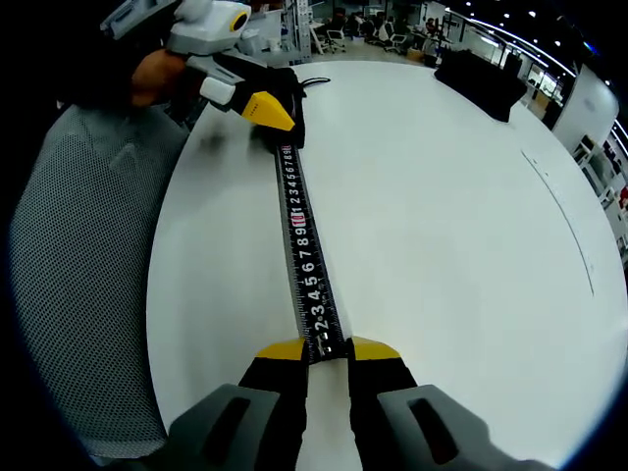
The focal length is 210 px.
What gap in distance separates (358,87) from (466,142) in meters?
0.214

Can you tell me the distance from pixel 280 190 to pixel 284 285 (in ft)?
0.279

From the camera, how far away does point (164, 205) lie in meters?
0.191

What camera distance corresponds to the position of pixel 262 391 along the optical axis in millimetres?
57

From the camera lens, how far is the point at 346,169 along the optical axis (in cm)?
19.6

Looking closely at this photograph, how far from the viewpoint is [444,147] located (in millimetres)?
216

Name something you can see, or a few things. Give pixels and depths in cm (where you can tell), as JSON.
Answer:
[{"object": "blade", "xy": [299, 235], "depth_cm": 14.8}, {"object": "grey mesh chair", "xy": [78, 275]}]

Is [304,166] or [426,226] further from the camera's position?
[304,166]

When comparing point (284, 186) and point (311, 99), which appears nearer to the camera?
point (284, 186)

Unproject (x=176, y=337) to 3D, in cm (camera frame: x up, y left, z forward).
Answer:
(-7.8, 12.0, 12.6)

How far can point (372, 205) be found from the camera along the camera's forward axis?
0.175 m

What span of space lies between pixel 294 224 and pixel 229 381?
12.8 cm

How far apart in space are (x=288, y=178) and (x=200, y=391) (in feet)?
0.637

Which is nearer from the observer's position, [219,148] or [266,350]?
[266,350]

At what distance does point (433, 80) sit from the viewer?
1.179 feet

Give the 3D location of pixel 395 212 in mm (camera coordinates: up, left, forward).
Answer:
(25, -64, 171)

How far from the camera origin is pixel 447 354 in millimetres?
114

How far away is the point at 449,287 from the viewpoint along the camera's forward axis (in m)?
0.138
